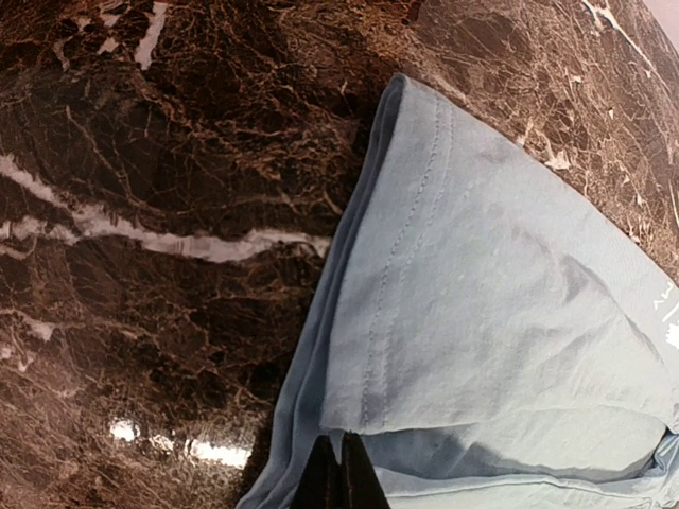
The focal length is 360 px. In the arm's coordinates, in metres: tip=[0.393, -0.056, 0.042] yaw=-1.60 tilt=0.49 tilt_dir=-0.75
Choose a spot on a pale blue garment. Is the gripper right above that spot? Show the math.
Pale blue garment: pixel (489, 333)
Going straight down, the gripper lands at: (325, 428)
Gap right in the image: about 0.063 m
Gap up in the image: about 0.022 m
Image right, in the arm's axes = (cos(yaw), sin(yaw)) = (cos(-1.60), sin(-1.60)) = (-0.029, -1.000)
Image up, in the arm's axes = (-sin(yaw), cos(yaw)) = (1.000, -0.029)
Move = gap right * image right + gap up * image up = 0.063 * (-0.029, -1.000) + 0.022 * (1.000, -0.029) = (0.020, -0.064) m
Target = tip + move = (0.393, -0.056) + (0.020, -0.064) = (0.413, -0.120) m
Distance to move = sqrt(0.020^2 + (-0.064)^2) = 0.067 m
Lined up (within 0.02 m)? 0.067 >= 0.02, so no
